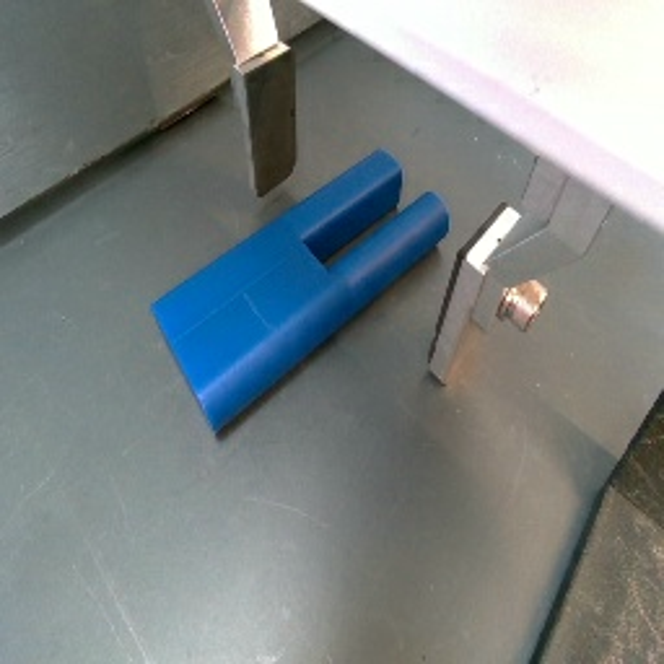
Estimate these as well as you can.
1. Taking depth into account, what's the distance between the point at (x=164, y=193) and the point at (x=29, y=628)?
0.13 m
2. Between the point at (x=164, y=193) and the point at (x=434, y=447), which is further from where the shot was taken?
the point at (x=164, y=193)
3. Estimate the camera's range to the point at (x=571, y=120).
0.06 m
